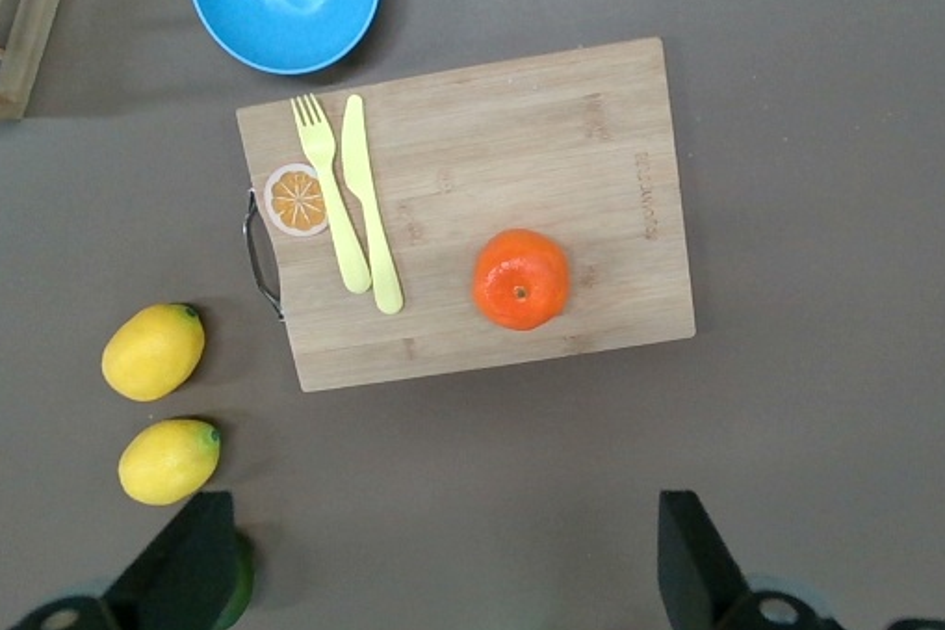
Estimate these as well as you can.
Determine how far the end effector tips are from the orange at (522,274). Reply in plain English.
Looks like 348 mm.
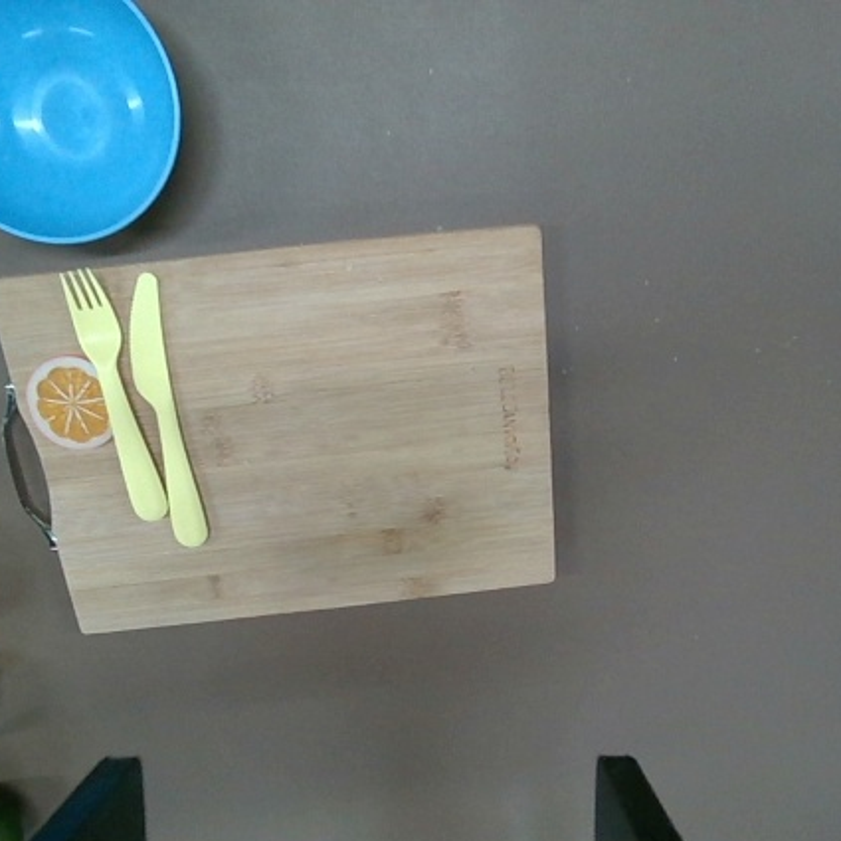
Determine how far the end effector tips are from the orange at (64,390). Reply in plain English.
Looks like 380 mm.
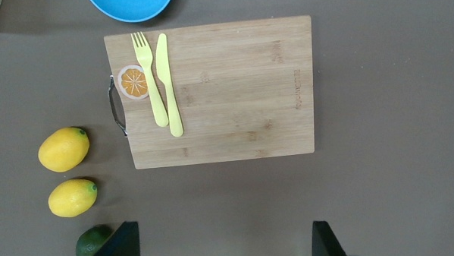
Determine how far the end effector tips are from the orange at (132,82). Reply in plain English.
Looks like 377 mm.
